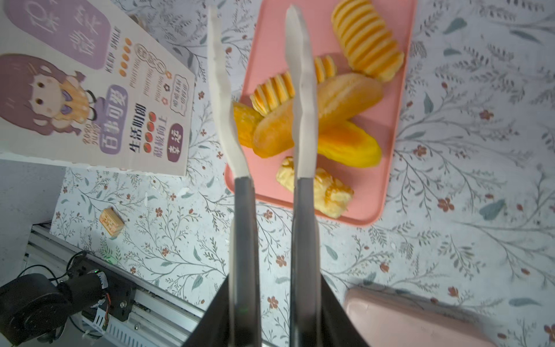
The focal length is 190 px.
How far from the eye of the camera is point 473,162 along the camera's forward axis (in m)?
0.262

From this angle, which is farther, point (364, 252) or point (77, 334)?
point (77, 334)

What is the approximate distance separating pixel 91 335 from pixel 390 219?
0.647 metres

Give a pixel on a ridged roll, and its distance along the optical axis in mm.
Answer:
(368,45), 282 mm

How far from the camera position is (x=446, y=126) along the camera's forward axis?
0.277 meters

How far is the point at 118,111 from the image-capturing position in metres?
0.279

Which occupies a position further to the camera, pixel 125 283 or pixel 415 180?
pixel 125 283

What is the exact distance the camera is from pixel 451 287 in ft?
0.828

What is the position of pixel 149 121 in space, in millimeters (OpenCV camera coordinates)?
(-211, -75, 325)

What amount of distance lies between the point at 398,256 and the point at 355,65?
0.270m

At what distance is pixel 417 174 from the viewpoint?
0.280 m

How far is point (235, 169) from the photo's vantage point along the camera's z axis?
8.0cm

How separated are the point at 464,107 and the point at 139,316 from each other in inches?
26.08

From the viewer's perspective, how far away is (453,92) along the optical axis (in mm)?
279

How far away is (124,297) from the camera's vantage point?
39.7 centimetres

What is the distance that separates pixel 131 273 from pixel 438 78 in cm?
65.9

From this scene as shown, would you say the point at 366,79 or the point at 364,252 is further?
the point at 364,252

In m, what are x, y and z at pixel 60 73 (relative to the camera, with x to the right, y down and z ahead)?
(-0.245, -0.101, 0.220)
